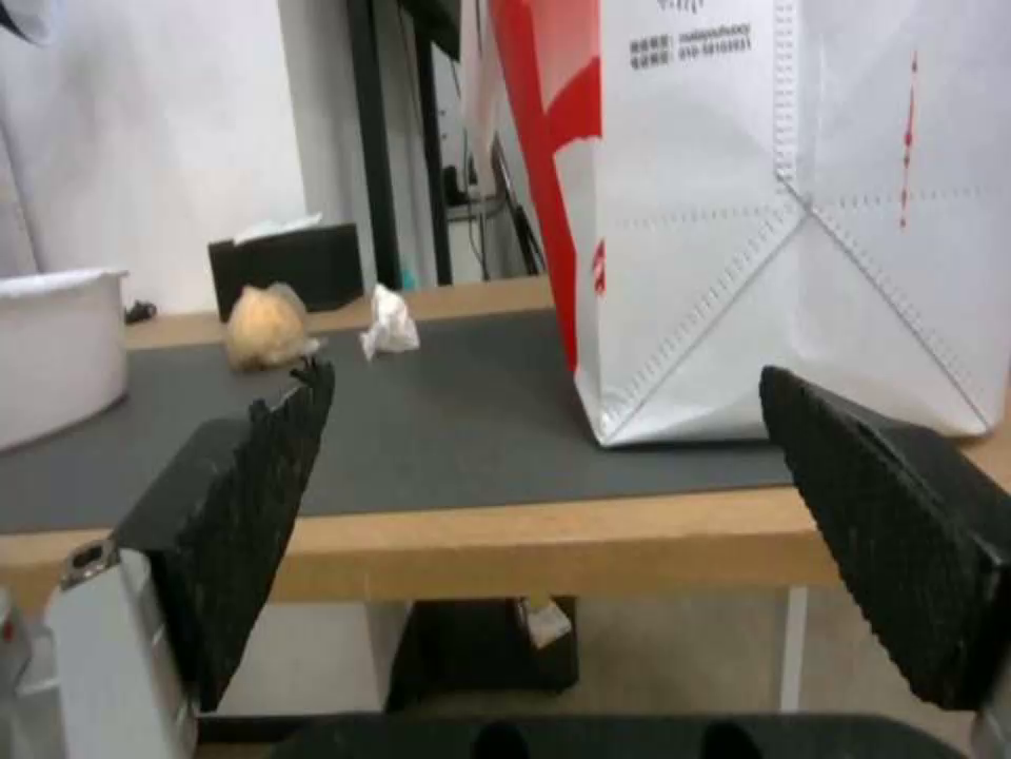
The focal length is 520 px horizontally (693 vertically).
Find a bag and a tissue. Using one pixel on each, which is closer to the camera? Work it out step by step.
Bag: pixel (770, 180), depth: about 25.3 cm
Tissue: pixel (391, 333), depth: about 53.2 cm
Depths: 25.3 < 53.2
Closer to the camera: bag
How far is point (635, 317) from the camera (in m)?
0.281
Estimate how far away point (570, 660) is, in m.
1.202
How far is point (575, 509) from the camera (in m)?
0.256
